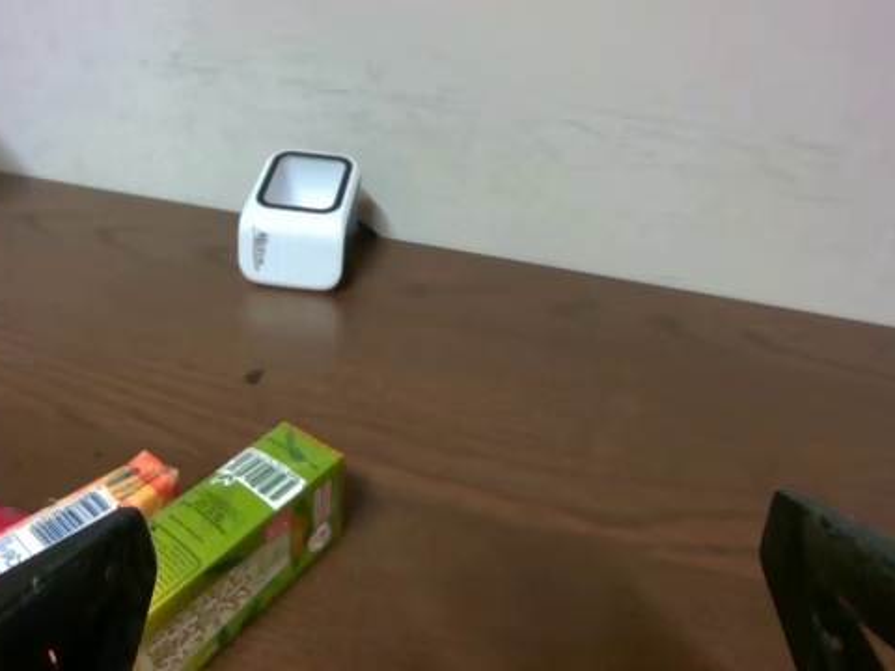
If the orange packet were moved to the right, would it end up farther from the gripper? (Y/N)

N

To be centred horizontally in the shot, must the green box at (247, 530) move to the right or to the left?

right

Relative to the barcode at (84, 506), is the gripper on the left side? (Y/N)

N

